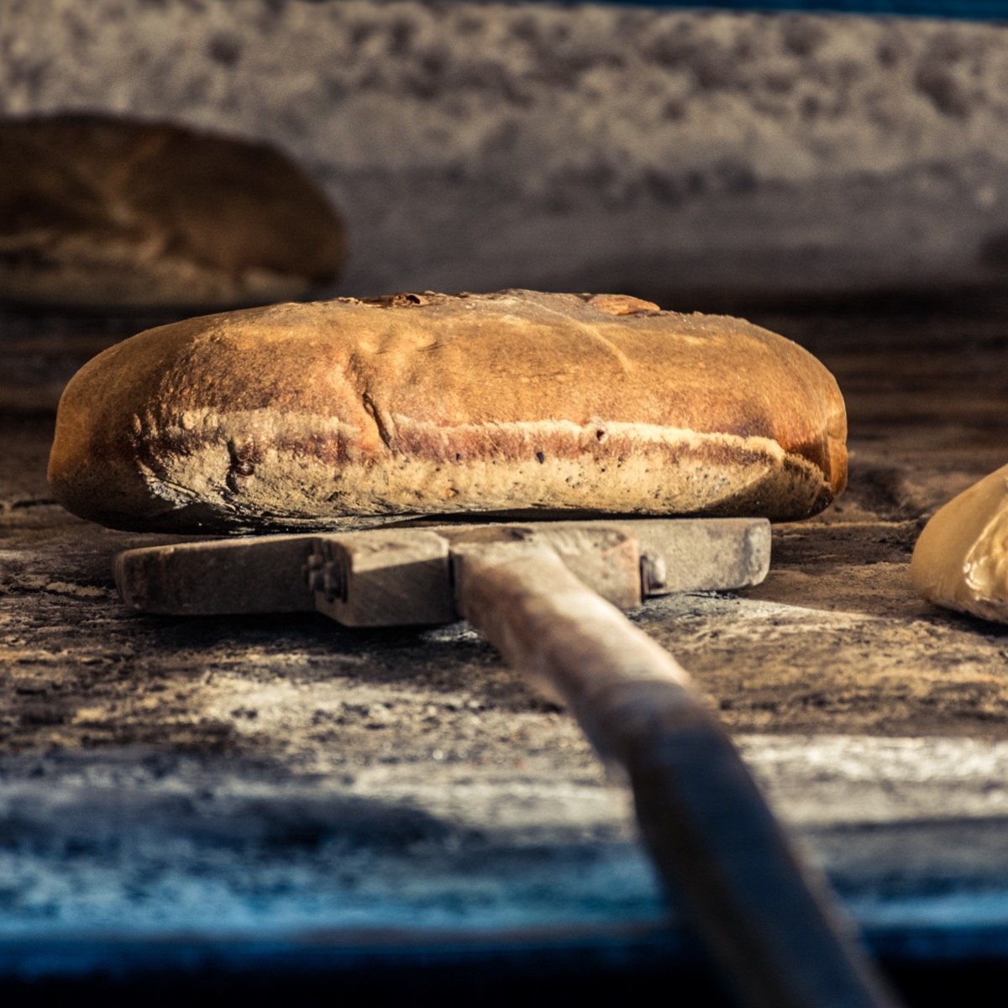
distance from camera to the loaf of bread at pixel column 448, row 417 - 92.4 cm
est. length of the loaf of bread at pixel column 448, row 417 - 33.0 cm
